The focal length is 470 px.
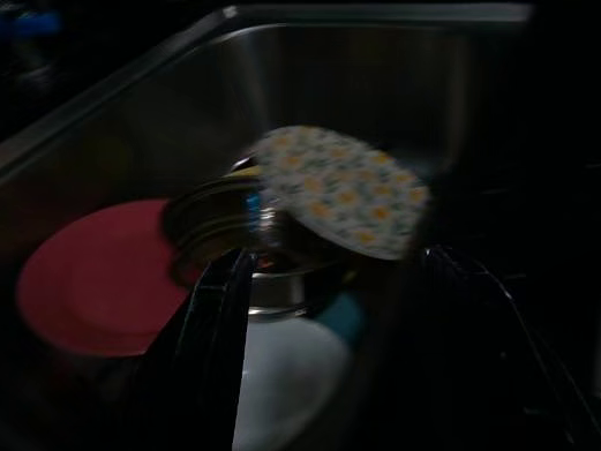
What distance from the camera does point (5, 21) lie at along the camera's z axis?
419 millimetres

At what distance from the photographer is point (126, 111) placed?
471mm

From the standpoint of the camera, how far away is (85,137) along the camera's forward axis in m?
0.44

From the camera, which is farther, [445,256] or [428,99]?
[428,99]

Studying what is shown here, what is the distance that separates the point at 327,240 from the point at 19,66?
343 mm

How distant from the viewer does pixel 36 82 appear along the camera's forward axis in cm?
43.6

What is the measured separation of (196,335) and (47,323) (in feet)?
1.08

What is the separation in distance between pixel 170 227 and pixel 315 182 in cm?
13.5

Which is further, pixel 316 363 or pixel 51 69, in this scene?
pixel 51 69

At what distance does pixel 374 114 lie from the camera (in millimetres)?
541

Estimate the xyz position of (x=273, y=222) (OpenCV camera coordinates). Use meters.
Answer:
(-0.025, -0.004, 0.432)

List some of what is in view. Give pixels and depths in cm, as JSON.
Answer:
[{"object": "shiny steel pot", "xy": [283, 290], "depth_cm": 36.6}, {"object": "flower-patterned round plate", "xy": [338, 188], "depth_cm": 42.0}, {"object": "round pink plate", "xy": [97, 275], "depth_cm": 39.7}, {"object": "white dish", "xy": [282, 378], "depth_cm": 33.2}]

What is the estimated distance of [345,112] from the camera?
0.56m

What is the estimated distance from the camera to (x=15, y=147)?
1.312 feet

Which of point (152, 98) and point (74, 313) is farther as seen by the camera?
point (152, 98)

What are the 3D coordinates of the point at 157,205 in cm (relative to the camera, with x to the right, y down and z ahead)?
(-14.4, -2.0, 47.0)

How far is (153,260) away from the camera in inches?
16.44

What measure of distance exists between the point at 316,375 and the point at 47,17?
1.294ft
